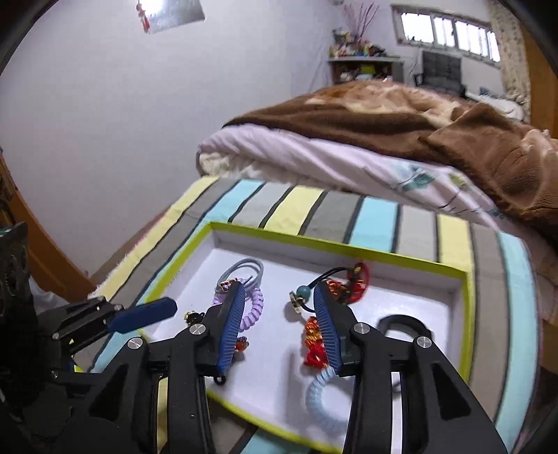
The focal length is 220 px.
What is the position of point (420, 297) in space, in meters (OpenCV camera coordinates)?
(0.128, 0.056, 0.155)

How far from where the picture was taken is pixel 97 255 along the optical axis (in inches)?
38.23

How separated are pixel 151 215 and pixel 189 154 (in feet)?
1.500

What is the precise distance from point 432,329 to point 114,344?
33.9 centimetres

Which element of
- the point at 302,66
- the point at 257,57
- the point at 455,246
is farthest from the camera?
the point at 302,66

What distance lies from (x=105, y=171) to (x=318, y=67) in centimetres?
205.1

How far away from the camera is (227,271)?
22.4 centimetres

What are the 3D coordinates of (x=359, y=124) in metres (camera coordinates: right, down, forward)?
(0.230, -0.310, 0.514)

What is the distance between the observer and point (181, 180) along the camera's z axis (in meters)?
1.246

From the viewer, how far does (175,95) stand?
0.961 meters

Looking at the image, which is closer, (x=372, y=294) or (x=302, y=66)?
(x=372, y=294)

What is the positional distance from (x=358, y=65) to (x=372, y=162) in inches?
87.98

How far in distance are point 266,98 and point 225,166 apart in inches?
46.54

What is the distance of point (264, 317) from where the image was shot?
0.594ft

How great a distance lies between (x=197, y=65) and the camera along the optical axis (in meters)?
0.948

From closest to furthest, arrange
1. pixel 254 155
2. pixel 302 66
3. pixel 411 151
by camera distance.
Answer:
pixel 411 151 → pixel 254 155 → pixel 302 66

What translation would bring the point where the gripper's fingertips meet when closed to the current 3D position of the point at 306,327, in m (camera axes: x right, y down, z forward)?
(0.022, 0.036, 0.026)

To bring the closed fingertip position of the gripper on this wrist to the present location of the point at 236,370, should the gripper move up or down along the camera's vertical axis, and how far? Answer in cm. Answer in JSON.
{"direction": "down", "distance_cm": 7.6}

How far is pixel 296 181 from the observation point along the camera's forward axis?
502 mm

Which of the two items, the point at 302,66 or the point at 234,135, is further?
the point at 302,66

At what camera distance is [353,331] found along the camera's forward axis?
0.246 ft

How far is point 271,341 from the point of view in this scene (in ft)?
0.537

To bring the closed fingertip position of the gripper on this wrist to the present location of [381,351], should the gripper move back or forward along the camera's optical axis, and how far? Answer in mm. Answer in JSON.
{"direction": "back", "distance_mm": 67}

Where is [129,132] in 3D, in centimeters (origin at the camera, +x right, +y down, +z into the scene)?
(-80.9, -55.8, 87.3)

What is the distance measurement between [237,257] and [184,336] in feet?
0.556

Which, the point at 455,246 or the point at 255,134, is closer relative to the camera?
the point at 455,246

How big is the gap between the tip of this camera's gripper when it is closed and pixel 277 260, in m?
0.094
